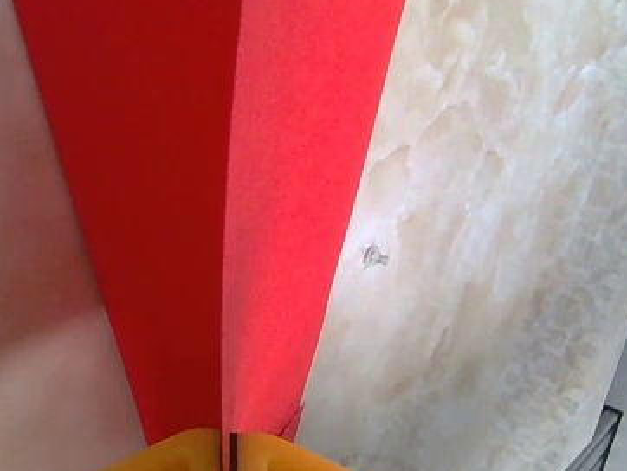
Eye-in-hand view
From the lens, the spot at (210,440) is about 0.087 meters away.
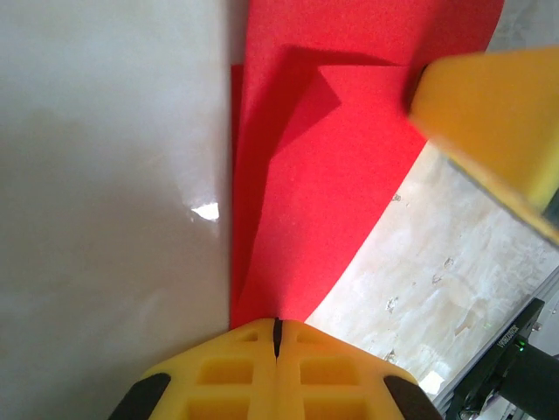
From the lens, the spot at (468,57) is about 0.080 meters away.
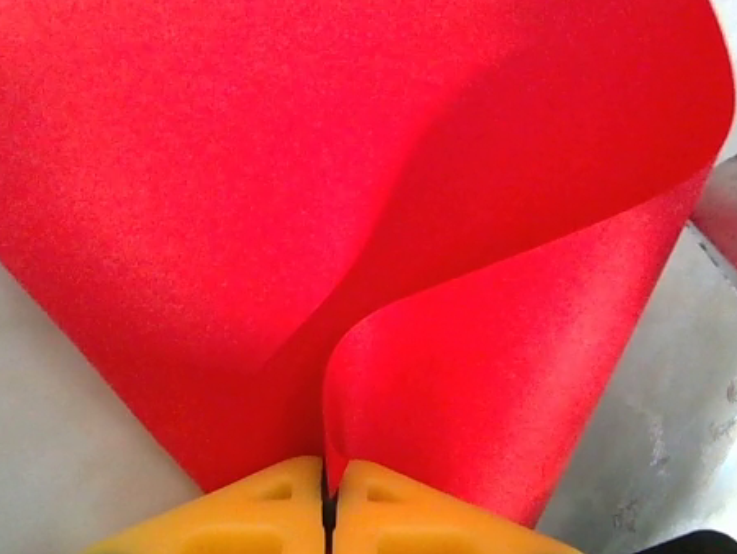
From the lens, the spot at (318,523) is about 0.072 meters away.
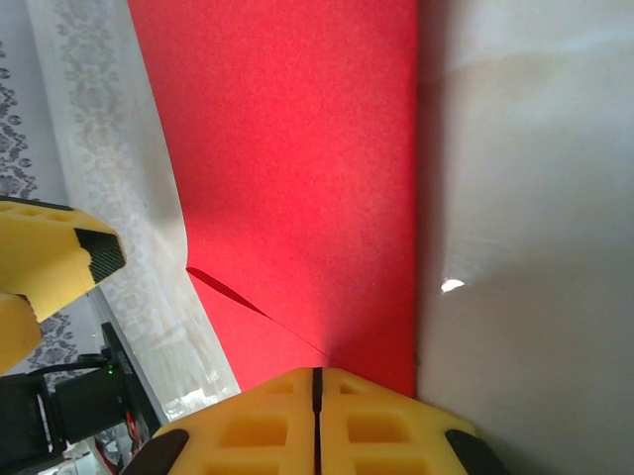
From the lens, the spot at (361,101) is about 0.070 meters away.
